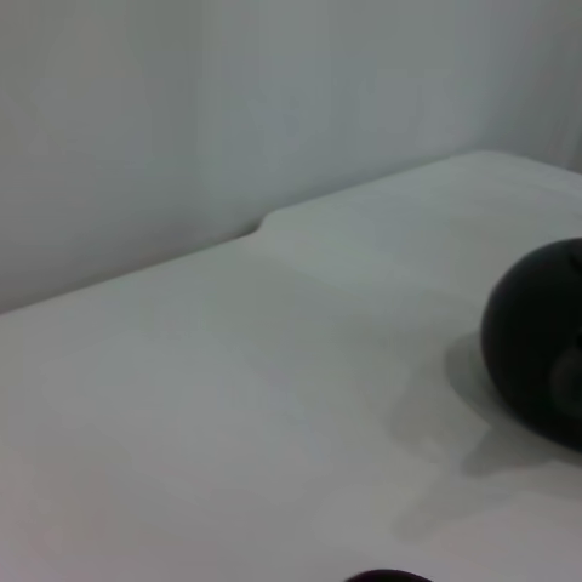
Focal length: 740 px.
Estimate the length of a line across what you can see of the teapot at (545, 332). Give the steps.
Actual size ~ 10.3 cm
Edge pixels: (545, 245), (545, 437)
Size in pixels = 437 - 245 = 192 px
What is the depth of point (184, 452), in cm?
35.4
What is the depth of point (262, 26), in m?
0.541
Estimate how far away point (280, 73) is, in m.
0.575
